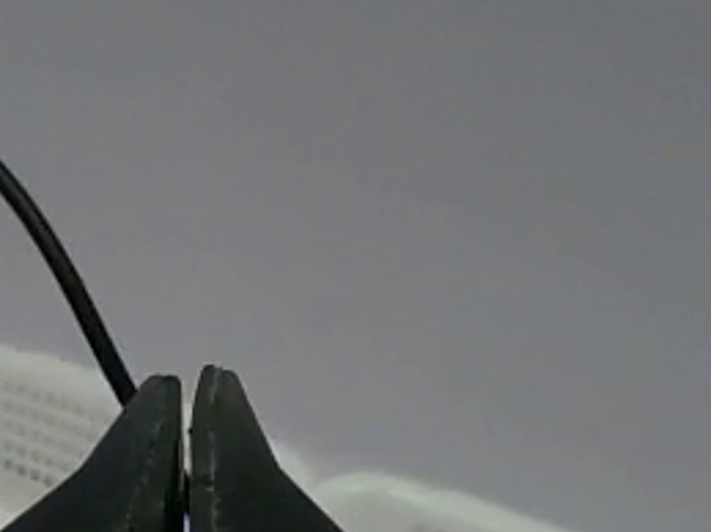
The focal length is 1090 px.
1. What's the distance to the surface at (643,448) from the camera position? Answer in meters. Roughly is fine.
0.48 m
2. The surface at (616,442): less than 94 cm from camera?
yes
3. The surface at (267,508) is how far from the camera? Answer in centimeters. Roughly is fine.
10 cm
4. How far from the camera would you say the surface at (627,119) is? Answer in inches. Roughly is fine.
16 in
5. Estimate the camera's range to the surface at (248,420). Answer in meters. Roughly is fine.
0.12 m
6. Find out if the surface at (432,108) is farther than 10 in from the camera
yes
